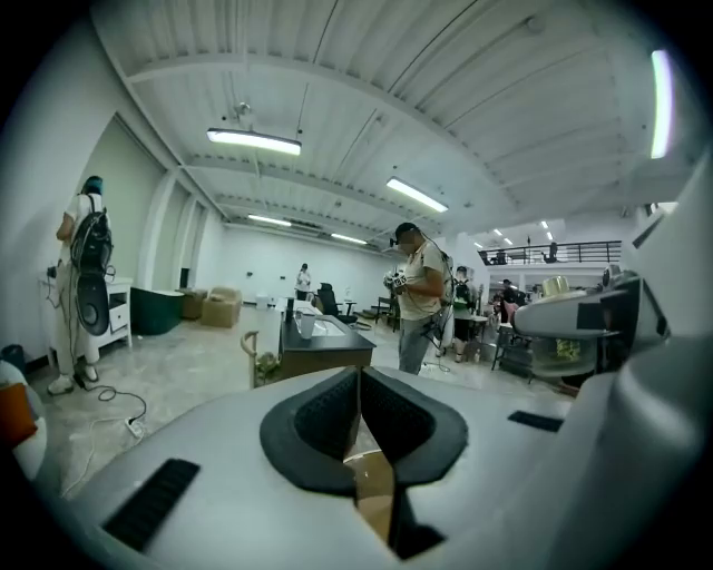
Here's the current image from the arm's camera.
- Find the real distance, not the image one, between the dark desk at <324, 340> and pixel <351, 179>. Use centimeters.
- 275.2 cm
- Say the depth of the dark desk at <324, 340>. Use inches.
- 33.6 in
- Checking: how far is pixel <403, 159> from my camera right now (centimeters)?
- 195.5 cm
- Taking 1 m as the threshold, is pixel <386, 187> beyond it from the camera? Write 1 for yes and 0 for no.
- 1
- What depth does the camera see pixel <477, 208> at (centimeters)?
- 267.5 cm
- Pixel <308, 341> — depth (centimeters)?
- 79.7 cm
